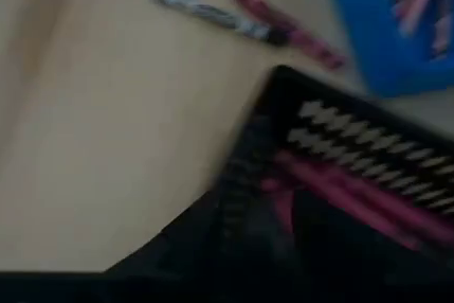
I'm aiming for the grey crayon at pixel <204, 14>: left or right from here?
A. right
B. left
B

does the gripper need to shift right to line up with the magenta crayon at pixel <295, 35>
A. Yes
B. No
A

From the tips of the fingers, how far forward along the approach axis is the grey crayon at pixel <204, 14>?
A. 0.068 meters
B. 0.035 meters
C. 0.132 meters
C

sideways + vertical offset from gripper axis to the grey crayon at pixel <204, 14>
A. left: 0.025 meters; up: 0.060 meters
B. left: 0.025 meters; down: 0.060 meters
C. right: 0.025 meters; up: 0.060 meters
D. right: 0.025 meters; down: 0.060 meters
A

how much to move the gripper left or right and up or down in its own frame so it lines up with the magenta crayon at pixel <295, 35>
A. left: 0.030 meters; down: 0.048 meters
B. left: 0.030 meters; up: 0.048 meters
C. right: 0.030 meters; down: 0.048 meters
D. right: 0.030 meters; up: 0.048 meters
D

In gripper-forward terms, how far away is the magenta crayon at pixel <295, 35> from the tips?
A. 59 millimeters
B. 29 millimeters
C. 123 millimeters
C

